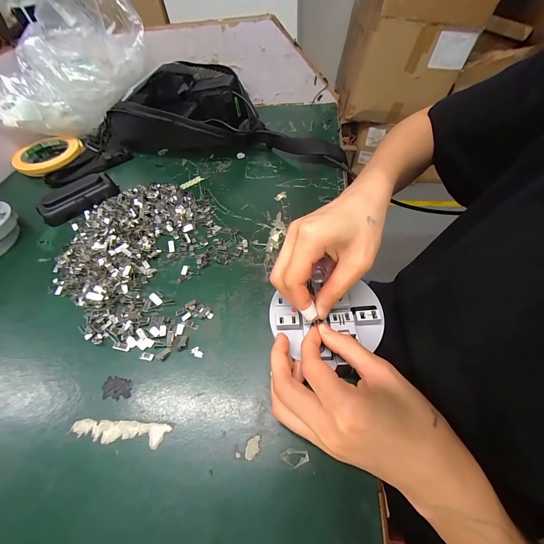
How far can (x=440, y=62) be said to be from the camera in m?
1.037

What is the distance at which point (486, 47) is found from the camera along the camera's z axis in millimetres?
1095

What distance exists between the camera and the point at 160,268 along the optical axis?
307mm

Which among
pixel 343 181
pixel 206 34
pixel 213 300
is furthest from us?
pixel 206 34

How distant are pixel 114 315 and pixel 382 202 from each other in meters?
0.282

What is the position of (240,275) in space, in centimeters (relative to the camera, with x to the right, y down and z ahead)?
(-3.6, 0.4, 29.1)

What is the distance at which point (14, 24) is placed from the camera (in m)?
1.123

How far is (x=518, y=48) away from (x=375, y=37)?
661 millimetres

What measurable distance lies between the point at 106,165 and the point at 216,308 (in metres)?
0.358

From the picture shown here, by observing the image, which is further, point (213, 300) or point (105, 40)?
point (105, 40)

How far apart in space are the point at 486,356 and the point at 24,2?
73.76 inches

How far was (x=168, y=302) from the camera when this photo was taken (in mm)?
276

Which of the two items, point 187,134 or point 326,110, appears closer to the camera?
point 187,134

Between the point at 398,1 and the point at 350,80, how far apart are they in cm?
36.1

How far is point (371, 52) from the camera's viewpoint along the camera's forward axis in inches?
39.44

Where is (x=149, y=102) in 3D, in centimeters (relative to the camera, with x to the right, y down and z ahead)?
(-20.1, -28.0, 42.4)

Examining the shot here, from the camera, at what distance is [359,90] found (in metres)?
1.112

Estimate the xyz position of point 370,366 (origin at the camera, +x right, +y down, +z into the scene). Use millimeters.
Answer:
(70, 66, 182)

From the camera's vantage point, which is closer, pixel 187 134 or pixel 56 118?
pixel 187 134

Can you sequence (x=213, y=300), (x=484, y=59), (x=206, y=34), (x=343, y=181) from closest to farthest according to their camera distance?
(x=213, y=300) → (x=343, y=181) → (x=206, y=34) → (x=484, y=59)

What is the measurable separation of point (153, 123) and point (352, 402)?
45.1cm

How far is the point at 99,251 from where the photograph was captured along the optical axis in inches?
11.93

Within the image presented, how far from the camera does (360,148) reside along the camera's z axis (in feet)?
4.526
